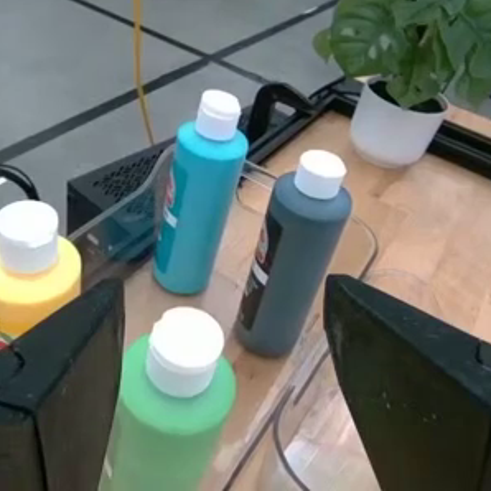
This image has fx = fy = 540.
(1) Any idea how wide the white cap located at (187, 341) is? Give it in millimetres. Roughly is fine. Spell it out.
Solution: twenty-six millimetres
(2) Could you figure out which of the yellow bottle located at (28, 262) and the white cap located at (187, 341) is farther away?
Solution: the yellow bottle
